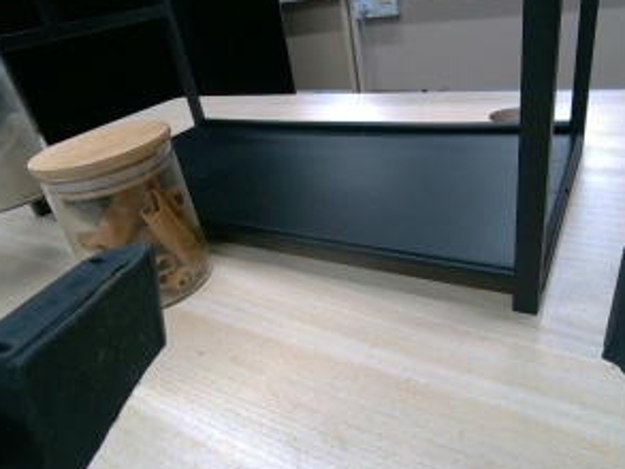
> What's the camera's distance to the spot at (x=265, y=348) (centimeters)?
25.1 cm
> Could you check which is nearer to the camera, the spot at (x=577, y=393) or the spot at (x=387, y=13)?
the spot at (x=577, y=393)
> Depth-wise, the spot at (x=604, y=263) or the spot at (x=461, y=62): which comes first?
the spot at (x=604, y=263)
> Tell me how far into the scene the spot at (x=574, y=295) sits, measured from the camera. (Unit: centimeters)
24.5 cm
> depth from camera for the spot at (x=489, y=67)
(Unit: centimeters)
153.7 cm
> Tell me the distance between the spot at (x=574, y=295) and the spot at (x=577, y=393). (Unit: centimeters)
7.0 cm
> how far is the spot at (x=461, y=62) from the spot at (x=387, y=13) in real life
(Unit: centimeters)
31.4 cm
